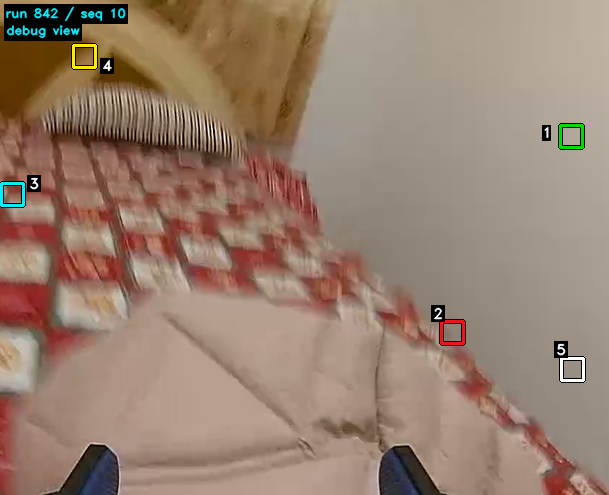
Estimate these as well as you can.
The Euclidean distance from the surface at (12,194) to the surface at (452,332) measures 4.9 feet.
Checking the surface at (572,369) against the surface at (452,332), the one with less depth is the surface at (572,369).
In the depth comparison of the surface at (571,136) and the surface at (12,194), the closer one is the surface at (12,194).
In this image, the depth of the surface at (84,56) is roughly 4.3 feet.
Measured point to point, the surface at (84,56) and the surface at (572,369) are 6.2 feet apart.
